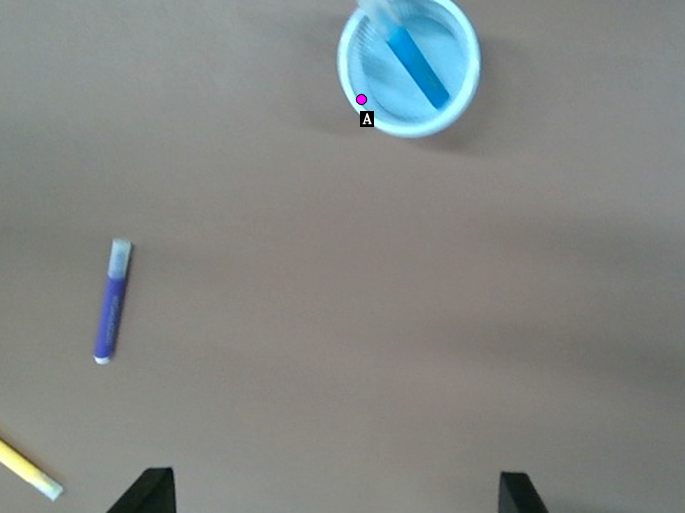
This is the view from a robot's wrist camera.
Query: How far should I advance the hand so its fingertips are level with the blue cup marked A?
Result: 243 millimeters
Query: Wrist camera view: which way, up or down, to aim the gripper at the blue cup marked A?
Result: up
